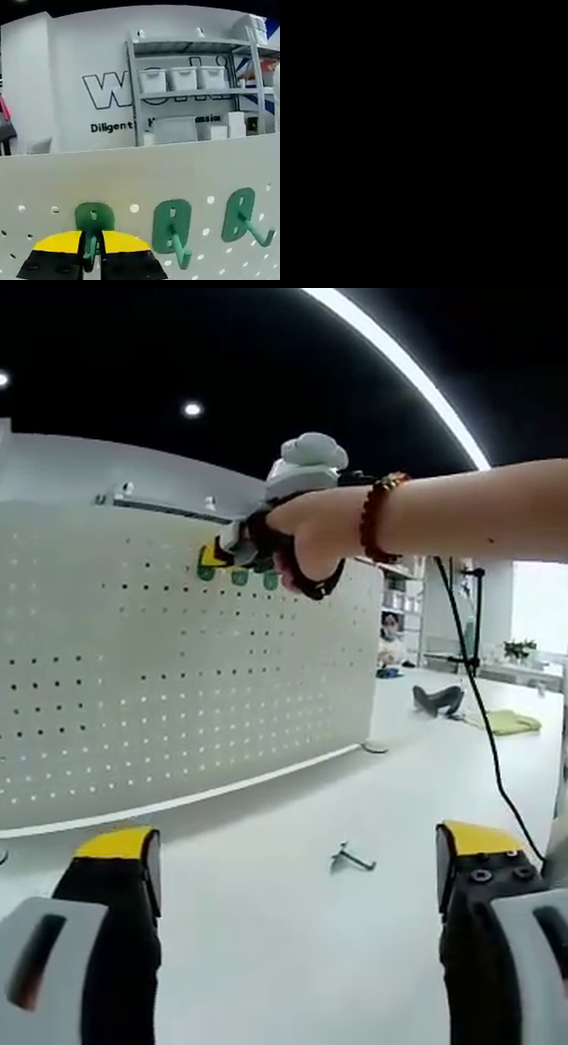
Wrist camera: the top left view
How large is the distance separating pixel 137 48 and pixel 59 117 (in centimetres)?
126.2

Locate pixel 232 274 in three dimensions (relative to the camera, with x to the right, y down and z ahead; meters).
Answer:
(0.095, 0.120, 0.140)

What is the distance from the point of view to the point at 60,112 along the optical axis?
93.45 inches

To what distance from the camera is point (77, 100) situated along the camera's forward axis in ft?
7.922

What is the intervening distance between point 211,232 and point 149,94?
1892mm

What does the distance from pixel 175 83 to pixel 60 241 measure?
2.033 m

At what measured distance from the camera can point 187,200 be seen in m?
0.121

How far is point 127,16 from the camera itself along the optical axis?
2330 mm

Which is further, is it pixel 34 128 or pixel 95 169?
pixel 34 128

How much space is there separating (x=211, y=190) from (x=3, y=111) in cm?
255.1

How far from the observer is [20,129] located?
2.131m

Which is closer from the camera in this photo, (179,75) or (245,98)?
(179,75)

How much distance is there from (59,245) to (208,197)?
0.305 ft

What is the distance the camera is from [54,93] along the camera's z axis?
7.277 ft

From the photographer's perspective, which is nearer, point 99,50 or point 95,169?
point 95,169

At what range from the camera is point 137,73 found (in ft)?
6.104

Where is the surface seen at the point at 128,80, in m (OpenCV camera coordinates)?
(-0.124, -0.748, 2.446)

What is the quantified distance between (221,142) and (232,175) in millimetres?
24

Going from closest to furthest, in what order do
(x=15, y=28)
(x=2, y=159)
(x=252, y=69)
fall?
(x=2, y=159) < (x=15, y=28) < (x=252, y=69)

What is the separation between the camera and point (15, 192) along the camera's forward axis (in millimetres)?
112

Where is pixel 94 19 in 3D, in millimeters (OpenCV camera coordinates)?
(-525, -1639, 2294)

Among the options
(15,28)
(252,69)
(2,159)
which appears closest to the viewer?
(2,159)

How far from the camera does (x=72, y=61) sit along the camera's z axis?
7.694ft
